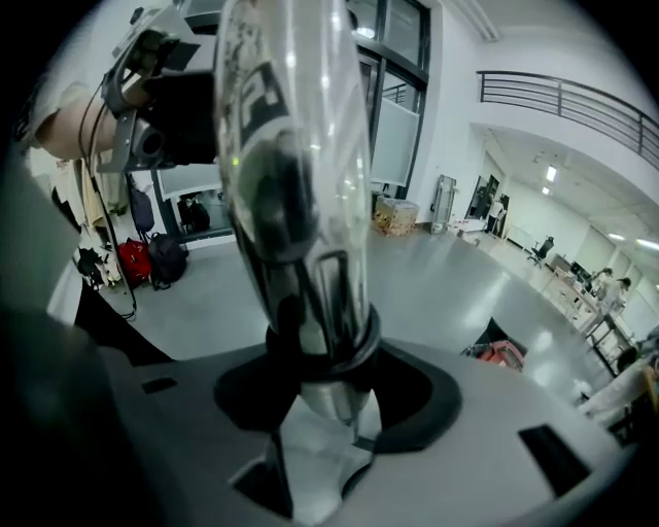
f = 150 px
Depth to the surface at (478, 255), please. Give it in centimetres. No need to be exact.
223 centimetres.

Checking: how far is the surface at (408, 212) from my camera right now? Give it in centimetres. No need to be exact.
219 centimetres.

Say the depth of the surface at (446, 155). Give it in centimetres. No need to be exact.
211 centimetres.

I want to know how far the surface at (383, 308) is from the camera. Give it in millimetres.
1140 millimetres.

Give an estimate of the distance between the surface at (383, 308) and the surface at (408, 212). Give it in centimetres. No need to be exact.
171 centimetres.

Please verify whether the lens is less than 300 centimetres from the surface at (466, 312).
Yes.

